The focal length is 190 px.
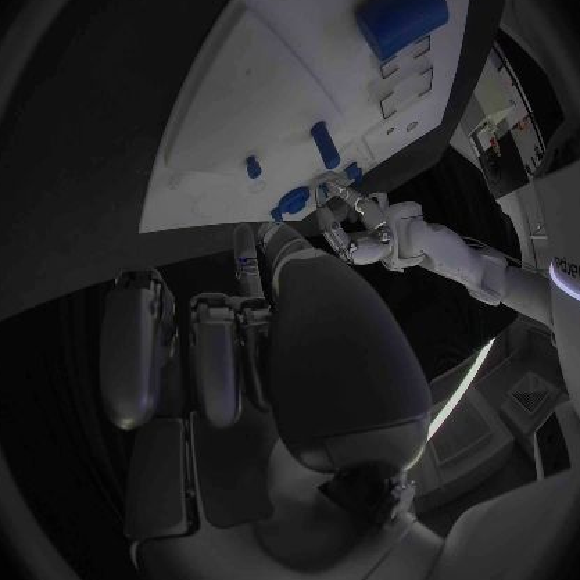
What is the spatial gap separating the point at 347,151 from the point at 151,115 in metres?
0.249

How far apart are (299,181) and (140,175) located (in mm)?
215

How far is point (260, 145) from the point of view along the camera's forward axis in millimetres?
147

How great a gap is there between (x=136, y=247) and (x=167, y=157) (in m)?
0.166

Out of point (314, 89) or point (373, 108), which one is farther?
point (373, 108)

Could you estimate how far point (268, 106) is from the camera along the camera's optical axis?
4.40 inches

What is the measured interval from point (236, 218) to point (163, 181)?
16.0 centimetres

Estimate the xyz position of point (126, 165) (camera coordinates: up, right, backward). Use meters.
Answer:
(0.080, -0.134, -0.105)

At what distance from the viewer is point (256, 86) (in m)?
0.092

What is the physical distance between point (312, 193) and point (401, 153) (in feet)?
0.764

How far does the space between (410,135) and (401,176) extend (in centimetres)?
33.7

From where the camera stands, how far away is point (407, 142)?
0.909ft

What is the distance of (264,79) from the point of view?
9.0cm

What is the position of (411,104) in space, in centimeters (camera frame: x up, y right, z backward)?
(19.3, 16.3, -16.9)

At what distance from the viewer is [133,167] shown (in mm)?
111

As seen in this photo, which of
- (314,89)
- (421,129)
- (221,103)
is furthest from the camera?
(421,129)

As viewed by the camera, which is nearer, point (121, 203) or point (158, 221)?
point (121, 203)

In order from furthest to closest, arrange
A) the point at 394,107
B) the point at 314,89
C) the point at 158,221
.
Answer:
the point at 158,221, the point at 394,107, the point at 314,89

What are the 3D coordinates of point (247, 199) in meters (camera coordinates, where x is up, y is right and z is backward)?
(0.104, -0.060, -0.252)

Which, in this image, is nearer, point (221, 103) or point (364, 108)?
point (221, 103)

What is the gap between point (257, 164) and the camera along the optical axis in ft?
0.514

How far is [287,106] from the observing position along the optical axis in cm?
11.9

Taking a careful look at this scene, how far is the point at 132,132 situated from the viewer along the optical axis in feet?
0.283
